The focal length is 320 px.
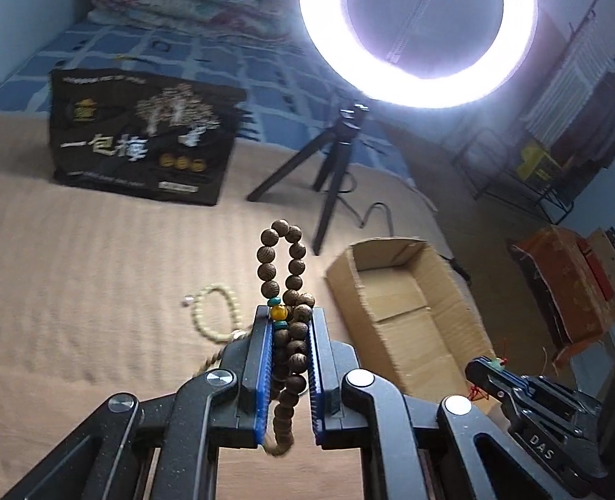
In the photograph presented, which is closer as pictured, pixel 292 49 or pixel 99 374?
pixel 99 374

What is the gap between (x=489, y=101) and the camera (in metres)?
1.670

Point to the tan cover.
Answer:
(1, 297)

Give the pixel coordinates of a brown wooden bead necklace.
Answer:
(287, 281)

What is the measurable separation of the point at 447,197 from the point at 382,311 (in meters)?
1.371

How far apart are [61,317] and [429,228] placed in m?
0.622

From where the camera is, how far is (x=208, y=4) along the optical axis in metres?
0.724

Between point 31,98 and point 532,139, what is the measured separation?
2475mm

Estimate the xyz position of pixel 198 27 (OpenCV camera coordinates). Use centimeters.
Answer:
(-33.0, -69.4, 77.8)

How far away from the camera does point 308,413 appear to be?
29.3 cm

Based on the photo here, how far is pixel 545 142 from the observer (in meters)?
1.610

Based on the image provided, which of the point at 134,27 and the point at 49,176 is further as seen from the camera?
the point at 134,27

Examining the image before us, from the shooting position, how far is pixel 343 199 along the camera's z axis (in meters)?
0.529

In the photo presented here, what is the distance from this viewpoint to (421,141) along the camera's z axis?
6.352 feet

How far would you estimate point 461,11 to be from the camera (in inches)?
9.22

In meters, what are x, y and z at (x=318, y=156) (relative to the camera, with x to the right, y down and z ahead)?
(0.023, -0.179, 0.595)

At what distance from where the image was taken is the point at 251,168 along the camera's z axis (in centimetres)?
48.6

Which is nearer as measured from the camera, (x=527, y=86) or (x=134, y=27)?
(x=134, y=27)

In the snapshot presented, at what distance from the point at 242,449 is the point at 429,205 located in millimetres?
618
